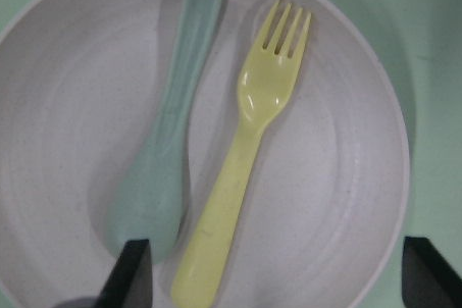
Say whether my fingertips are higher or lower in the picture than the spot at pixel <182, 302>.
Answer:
higher
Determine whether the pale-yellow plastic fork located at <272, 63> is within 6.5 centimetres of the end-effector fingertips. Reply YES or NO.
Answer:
NO
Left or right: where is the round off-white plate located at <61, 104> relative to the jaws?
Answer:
left
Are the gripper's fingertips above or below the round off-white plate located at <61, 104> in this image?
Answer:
below
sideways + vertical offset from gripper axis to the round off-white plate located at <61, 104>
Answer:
left by 9.6 centimetres; up by 4.2 centimetres
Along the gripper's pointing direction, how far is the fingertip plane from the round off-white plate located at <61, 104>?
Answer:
6.6 centimetres
